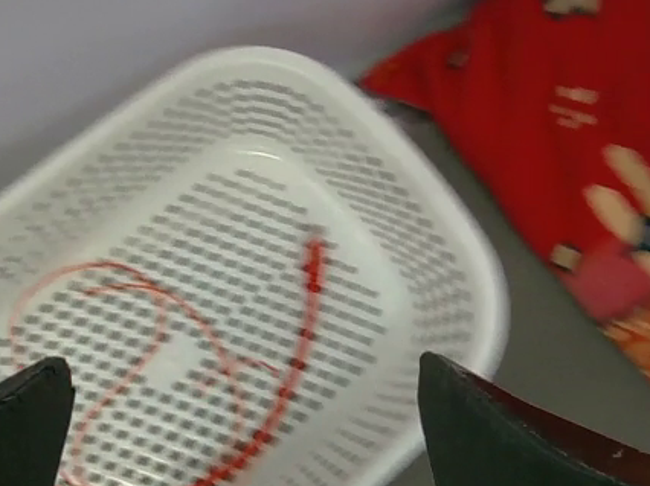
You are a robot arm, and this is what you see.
Q: How far must the fingertips go to be at the white basket at (460, 255), in cm?
A: Distance from the claw tips to the white basket at (460, 255) is estimated at 22.2 cm.
